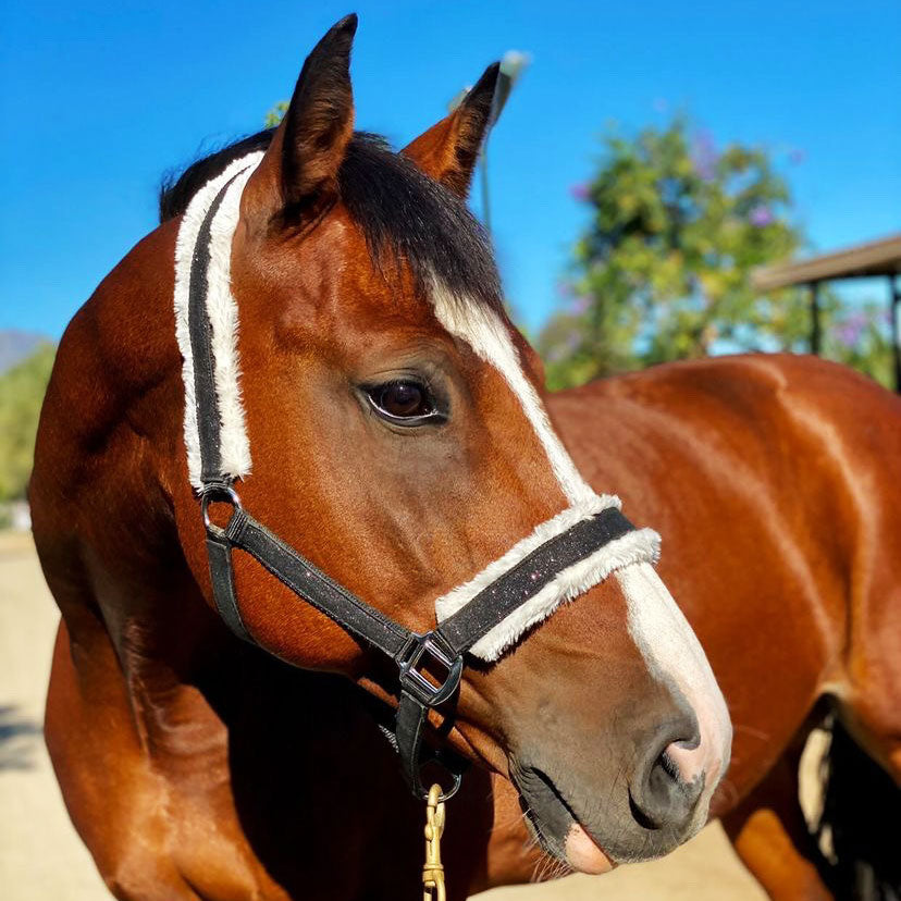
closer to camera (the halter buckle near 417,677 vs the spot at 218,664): the halter buckle near 417,677
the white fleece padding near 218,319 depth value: 1076 mm
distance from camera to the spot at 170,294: 1119 mm
